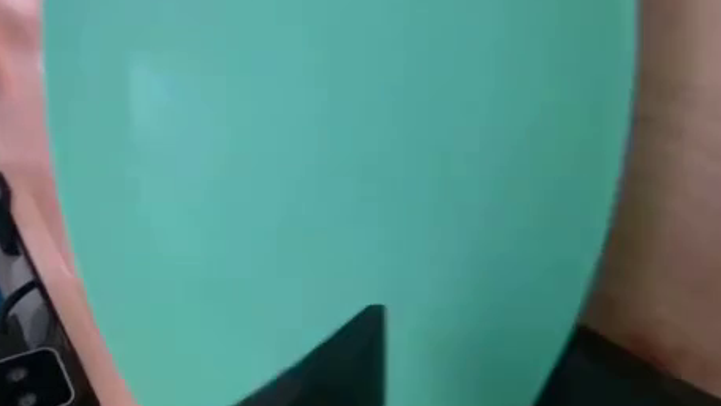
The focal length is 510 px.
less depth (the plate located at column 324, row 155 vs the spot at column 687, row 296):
spot at column 687, row 296
